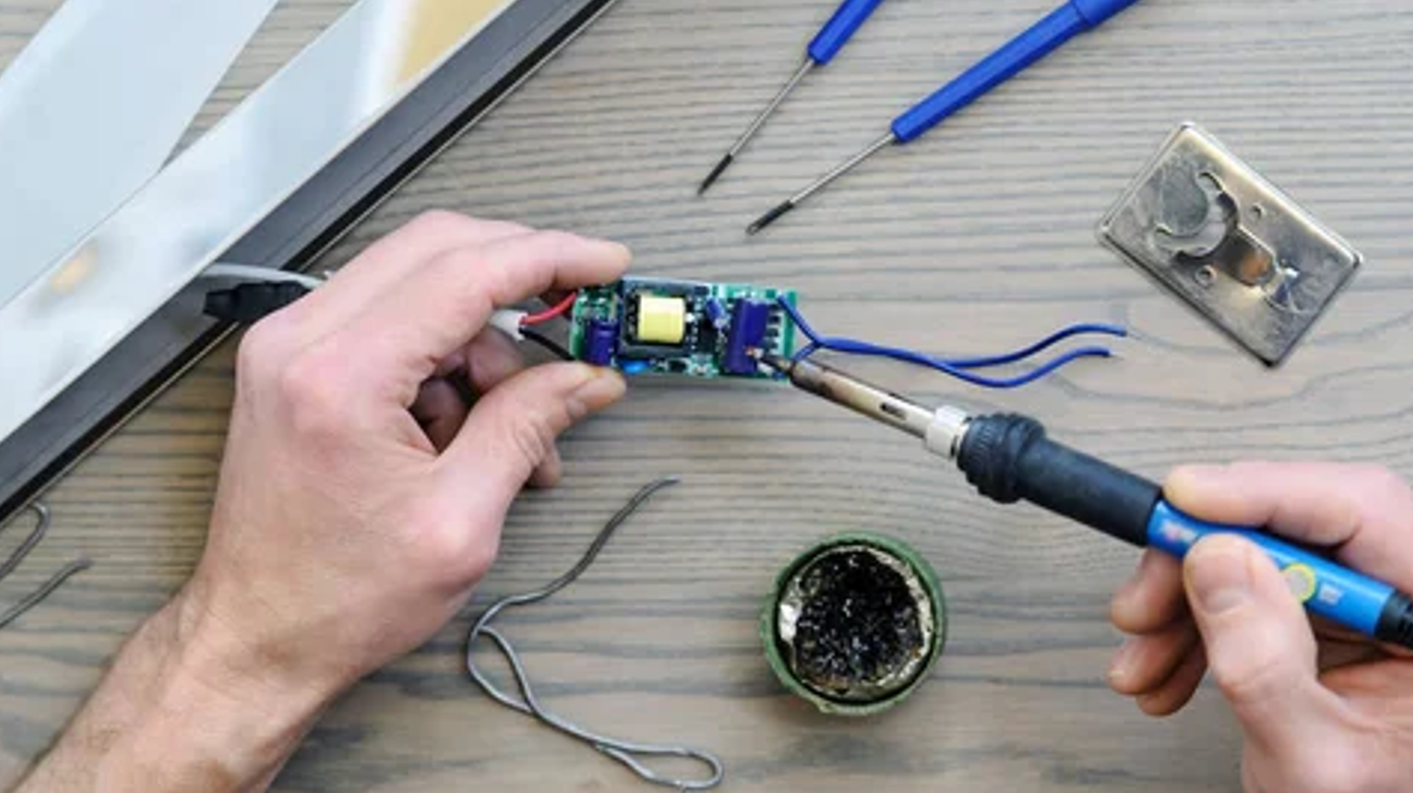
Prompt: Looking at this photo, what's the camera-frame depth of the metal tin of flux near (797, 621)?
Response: Roughly 31.6 inches

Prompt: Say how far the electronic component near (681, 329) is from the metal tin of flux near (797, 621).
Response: Roughly 4.3 inches

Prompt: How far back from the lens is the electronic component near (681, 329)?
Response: Roughly 31.5 inches

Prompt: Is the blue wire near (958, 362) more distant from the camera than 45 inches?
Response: Nope

